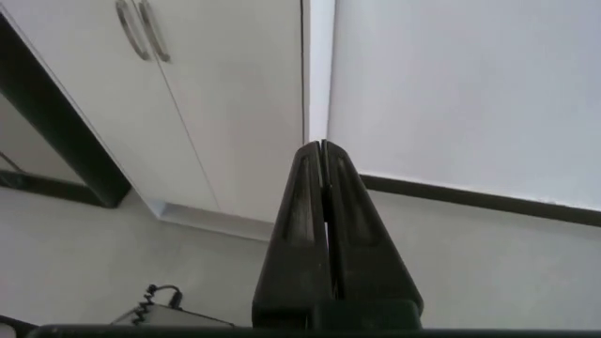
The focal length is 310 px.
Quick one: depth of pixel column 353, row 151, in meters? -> 1.006
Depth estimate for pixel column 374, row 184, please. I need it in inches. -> 43.1
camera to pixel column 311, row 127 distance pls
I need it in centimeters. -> 72.1
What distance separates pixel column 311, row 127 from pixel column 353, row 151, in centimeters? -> 32.5
